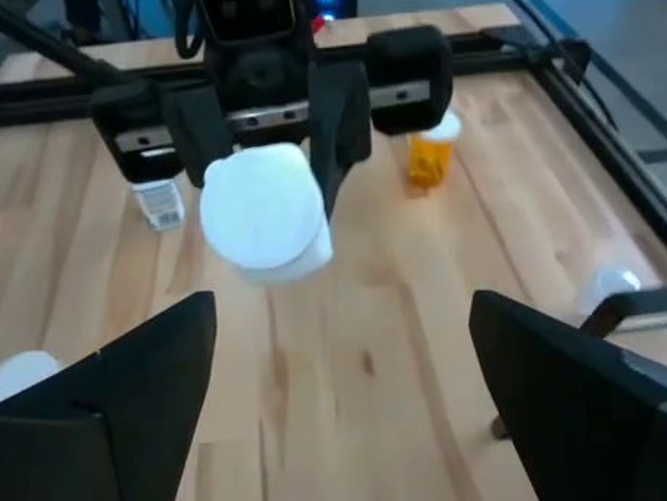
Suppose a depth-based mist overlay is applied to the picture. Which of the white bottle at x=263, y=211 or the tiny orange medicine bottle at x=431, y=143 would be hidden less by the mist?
the white bottle
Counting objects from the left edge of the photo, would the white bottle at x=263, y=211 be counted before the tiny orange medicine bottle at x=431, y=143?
yes
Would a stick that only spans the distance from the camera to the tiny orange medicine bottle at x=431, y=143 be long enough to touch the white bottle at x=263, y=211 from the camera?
yes
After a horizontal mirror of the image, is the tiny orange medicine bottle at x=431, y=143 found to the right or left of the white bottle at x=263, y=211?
left
